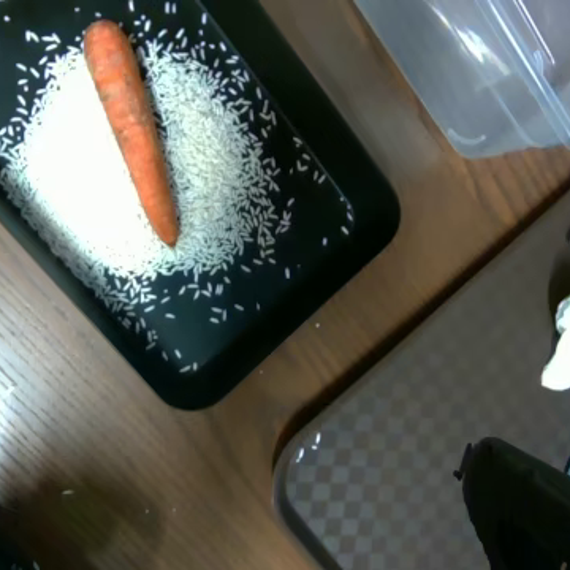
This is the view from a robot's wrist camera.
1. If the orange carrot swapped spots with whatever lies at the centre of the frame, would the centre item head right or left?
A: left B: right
A
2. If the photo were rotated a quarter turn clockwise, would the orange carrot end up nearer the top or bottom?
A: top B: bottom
A
